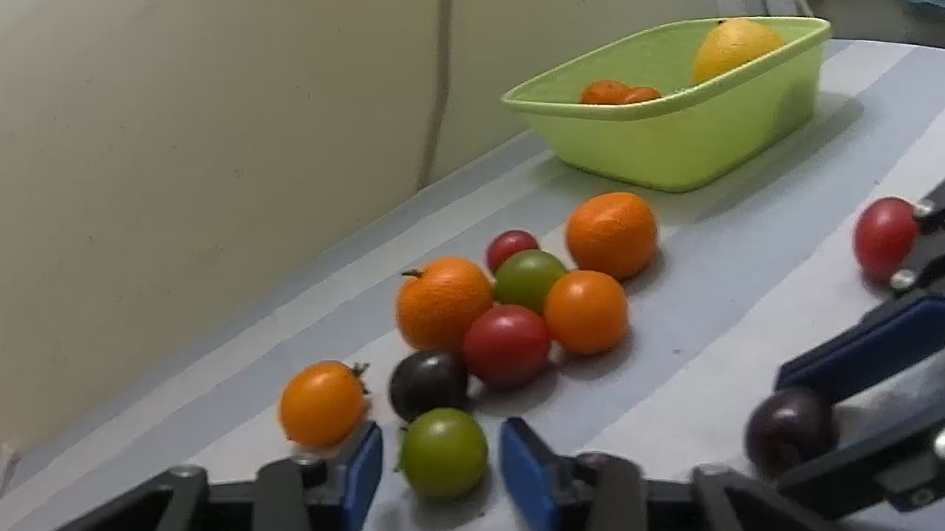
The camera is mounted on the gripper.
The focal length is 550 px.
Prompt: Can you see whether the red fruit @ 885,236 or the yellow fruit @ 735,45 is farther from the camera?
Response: the yellow fruit

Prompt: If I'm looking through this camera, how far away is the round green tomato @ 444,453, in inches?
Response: 6 in

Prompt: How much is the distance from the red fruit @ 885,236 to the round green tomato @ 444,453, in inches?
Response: 6 in

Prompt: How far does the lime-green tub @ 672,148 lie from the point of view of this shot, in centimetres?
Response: 24 cm

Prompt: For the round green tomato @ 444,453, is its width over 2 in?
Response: no

